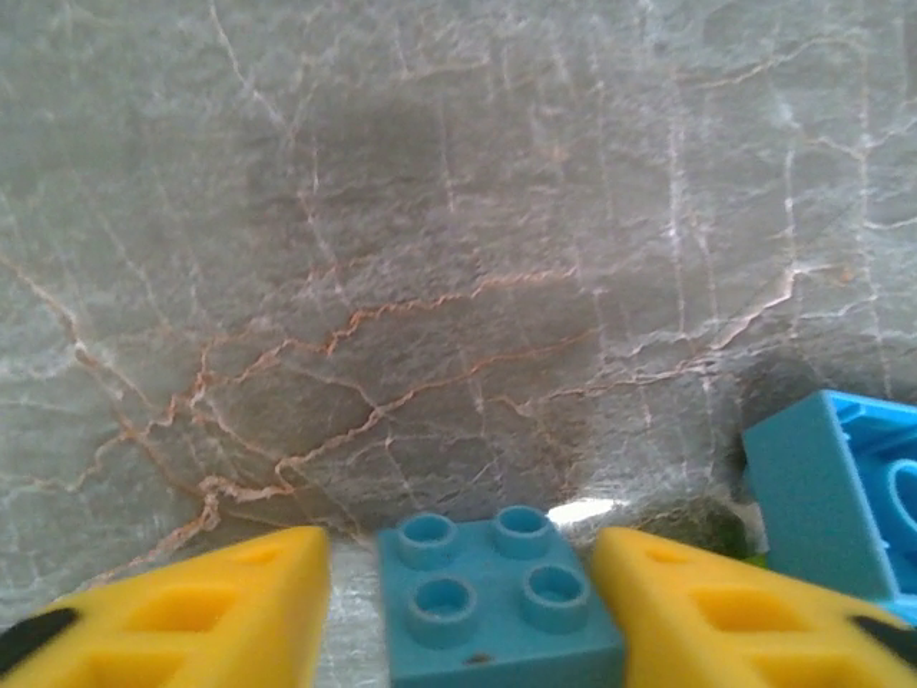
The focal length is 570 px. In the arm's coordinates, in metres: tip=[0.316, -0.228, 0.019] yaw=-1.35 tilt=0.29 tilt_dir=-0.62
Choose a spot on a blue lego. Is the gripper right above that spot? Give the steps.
Blue lego: pixel (492, 605)
Spot straight below the gripper: (458, 554)
Gap right in the picture ≈ 0.001 m
Gap up in the picture ≈ 0.002 m
Picture right, in the arm's axes = (cos(yaw), sin(yaw)) = (cos(-1.35), sin(-1.35)) = (0.219, -0.976)
Picture up, in the arm's axes = (-sin(yaw), cos(yaw)) = (0.976, 0.219)
Move = gap right × picture right + gap up × picture up = 0.001 × (0.219, -0.976) + 0.002 × (0.976, 0.219) = (0.002, -0.001) m
New position = tip + move = (0.316, -0.228) + (0.002, -0.001) = (0.318, -0.229) m
Length of the move = √(0.002² + (-0.001)²) = 0.002 m
Lined up (within 0.02 m)? 0.002 < 0.02, so yes
